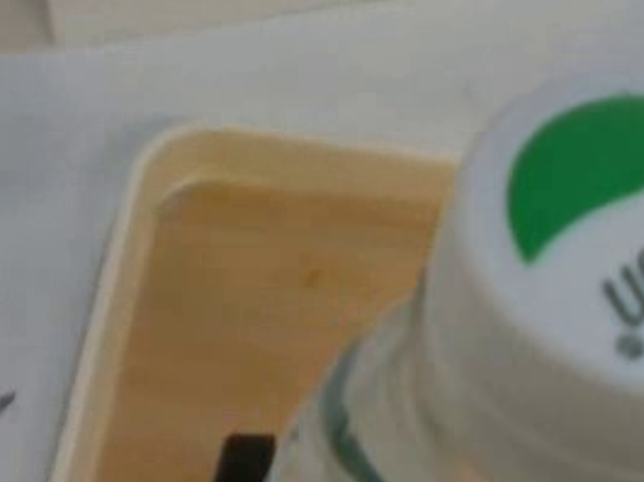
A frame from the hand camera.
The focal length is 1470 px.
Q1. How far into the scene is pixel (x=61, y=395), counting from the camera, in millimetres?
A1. Approx. 358 mm

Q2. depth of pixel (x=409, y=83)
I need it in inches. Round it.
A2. Approx. 16 in

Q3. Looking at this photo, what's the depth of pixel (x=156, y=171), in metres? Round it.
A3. Approx. 0.38 m

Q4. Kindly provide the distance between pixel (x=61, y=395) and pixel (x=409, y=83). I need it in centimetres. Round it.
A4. Approx. 13 cm

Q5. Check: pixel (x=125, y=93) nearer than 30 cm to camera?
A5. No

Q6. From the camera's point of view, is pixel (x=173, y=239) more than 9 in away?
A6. Yes

